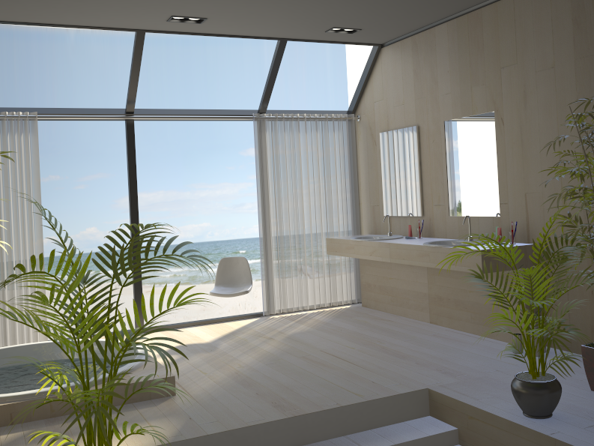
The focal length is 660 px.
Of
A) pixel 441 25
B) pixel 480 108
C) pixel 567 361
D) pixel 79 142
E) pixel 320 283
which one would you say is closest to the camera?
pixel 567 361

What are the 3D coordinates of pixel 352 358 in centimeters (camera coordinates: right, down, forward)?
(42, 101, 503)

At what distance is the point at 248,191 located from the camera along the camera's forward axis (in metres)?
17.1

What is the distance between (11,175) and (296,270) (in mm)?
2905

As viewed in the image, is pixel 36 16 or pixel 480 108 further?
pixel 480 108

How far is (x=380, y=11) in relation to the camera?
5508mm

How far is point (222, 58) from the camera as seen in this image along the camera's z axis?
16.9 meters

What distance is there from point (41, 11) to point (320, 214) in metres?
3.40

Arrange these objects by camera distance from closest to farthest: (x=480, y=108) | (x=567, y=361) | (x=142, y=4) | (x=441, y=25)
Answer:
(x=567, y=361), (x=142, y=4), (x=480, y=108), (x=441, y=25)

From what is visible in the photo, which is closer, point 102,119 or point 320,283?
point 102,119

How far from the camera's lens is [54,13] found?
5.09 metres

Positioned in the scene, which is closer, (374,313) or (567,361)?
(567,361)

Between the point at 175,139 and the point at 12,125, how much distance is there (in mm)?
11011

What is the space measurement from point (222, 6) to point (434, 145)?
2332 millimetres

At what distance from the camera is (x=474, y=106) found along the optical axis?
5.60 m

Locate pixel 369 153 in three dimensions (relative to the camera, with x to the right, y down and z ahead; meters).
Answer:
(0.79, -0.75, 7.15)

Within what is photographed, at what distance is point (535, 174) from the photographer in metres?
5.05

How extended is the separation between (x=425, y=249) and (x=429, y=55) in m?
1.88

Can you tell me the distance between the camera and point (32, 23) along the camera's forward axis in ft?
17.4

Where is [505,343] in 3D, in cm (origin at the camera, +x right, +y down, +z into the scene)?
(163, 94, 525)

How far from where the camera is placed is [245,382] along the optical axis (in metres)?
4.55

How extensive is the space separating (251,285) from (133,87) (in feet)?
7.11

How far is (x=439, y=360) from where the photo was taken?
15.9ft
